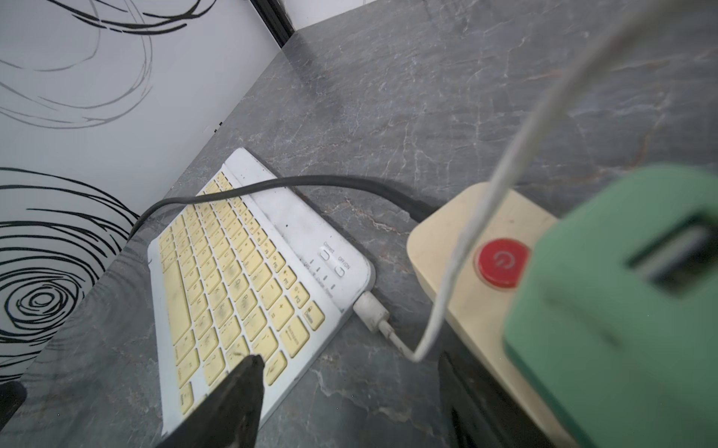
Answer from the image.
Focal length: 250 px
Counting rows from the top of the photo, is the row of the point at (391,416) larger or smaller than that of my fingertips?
larger
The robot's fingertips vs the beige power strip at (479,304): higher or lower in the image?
lower
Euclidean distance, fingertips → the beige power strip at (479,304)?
5.1 cm
